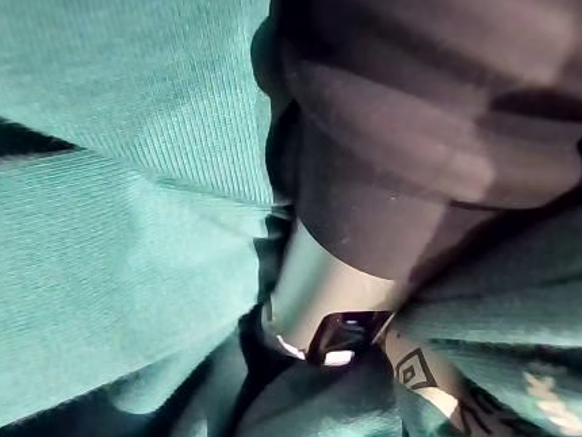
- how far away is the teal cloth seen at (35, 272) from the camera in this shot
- approximately 6.0 centimetres
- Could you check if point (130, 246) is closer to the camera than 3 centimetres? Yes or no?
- no
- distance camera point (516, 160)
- approximately 6.1 centimetres
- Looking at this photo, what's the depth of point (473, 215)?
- approximately 6.6 centimetres
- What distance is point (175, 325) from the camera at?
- approximately 7.7 centimetres
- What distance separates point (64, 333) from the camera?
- approximately 6.5 centimetres
